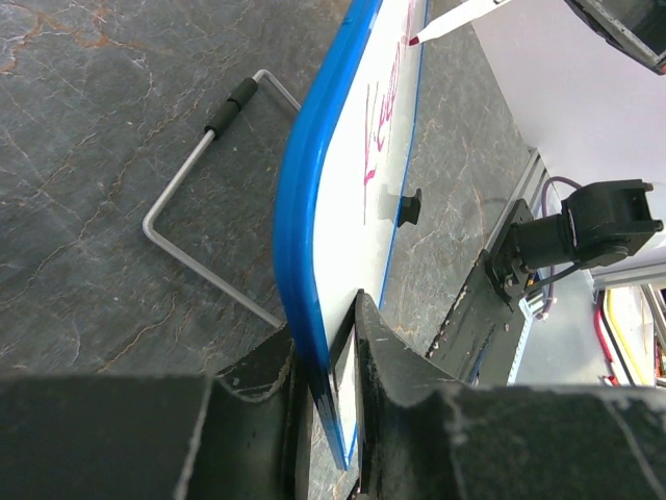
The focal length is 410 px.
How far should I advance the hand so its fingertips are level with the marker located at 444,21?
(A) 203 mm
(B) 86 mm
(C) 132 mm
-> C
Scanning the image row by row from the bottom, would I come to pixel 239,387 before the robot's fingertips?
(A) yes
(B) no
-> A
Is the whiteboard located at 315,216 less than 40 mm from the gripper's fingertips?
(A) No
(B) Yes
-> A
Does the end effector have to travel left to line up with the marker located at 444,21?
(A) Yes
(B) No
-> B
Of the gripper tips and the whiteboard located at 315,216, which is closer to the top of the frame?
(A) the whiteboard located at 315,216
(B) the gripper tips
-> A
